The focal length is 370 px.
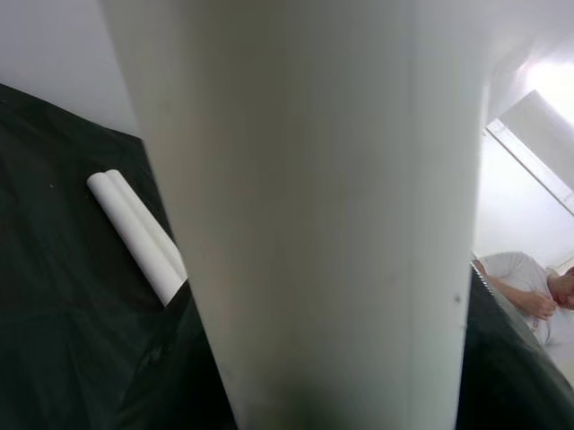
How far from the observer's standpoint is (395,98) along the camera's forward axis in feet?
0.160

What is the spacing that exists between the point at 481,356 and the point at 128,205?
583 millimetres

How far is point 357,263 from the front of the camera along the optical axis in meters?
0.055

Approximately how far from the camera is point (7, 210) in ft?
1.277

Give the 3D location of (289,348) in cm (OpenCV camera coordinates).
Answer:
(0.0, 2.3, 6.1)

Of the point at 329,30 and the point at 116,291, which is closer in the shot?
the point at 329,30

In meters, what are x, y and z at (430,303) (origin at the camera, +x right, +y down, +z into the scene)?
(0.023, 0.015, 0.061)

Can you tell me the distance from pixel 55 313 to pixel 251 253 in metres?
0.369

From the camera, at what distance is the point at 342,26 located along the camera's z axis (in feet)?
0.151

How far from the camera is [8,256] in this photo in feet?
1.147

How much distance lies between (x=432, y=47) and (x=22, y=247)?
440 mm

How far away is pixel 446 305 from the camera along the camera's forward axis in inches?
2.46

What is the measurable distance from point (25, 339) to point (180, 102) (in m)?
0.347

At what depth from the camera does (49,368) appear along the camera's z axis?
0.986 ft

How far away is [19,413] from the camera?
26.1 centimetres

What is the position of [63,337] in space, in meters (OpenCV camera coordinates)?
(-0.208, 0.115, 0.330)

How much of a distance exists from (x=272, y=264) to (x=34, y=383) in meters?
0.326

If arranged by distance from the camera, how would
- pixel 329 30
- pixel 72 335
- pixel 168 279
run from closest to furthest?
1. pixel 329 30
2. pixel 72 335
3. pixel 168 279

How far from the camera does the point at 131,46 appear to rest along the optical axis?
0.053 meters

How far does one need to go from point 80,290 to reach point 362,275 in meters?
0.413

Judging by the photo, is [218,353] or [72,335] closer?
[218,353]

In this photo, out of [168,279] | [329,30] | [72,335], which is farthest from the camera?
[168,279]

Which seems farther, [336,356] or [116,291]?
[116,291]
